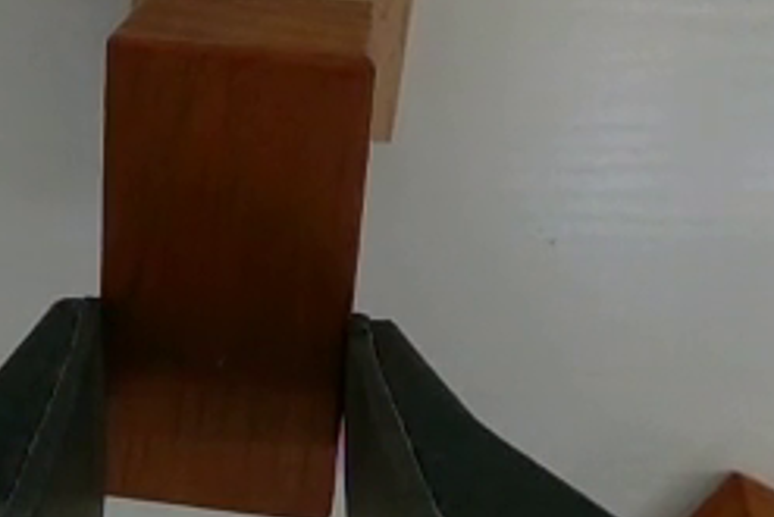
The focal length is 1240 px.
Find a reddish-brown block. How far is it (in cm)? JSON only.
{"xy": [233, 92], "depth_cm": 12.8}
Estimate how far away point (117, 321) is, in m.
0.141
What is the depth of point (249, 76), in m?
0.128
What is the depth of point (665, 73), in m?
0.256
